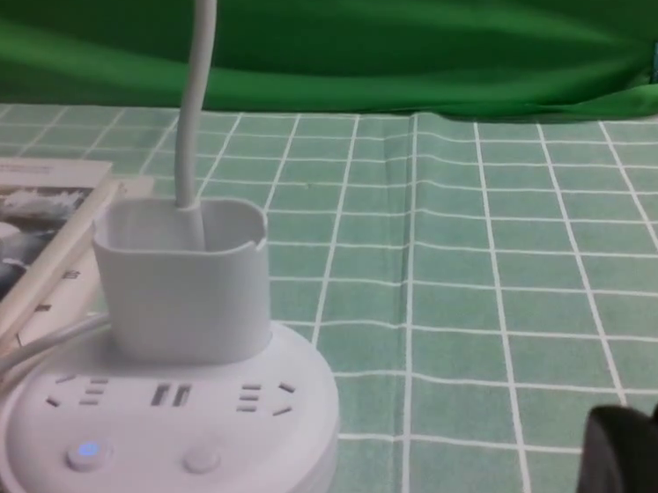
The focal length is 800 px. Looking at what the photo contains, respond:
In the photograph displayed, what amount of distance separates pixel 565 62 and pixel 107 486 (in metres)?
0.484

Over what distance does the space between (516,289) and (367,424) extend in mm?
131

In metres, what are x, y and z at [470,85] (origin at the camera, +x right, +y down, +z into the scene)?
(0.113, -0.128, 0.636)

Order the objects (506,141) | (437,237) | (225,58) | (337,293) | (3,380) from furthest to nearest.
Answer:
1. (225,58)
2. (506,141)
3. (437,237)
4. (337,293)
5. (3,380)

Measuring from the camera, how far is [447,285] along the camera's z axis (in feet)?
1.448

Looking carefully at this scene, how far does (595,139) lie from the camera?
59.0 centimetres

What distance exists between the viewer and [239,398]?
32.7 centimetres

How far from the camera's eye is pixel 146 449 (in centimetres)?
30.5

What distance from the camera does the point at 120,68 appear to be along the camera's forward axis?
0.653 m

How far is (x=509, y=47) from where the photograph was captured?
0.622 metres

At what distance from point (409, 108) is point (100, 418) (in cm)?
39.7

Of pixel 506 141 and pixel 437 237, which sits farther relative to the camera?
pixel 506 141

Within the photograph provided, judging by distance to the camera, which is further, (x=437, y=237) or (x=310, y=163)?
(x=310, y=163)

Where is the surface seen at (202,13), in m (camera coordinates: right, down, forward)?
(-0.046, -0.084, 0.291)

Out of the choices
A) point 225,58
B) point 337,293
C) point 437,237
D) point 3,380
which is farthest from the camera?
point 225,58

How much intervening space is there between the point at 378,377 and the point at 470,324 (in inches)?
2.49

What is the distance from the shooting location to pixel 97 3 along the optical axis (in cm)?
63.7

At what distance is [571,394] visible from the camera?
1.202ft

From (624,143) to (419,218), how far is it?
189 millimetres

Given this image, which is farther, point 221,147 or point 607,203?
point 221,147

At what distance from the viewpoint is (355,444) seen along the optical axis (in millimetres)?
346

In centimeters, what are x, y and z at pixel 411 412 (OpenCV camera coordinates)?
(3.8, 7.5, 36.0)

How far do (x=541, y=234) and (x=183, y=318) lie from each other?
243 millimetres
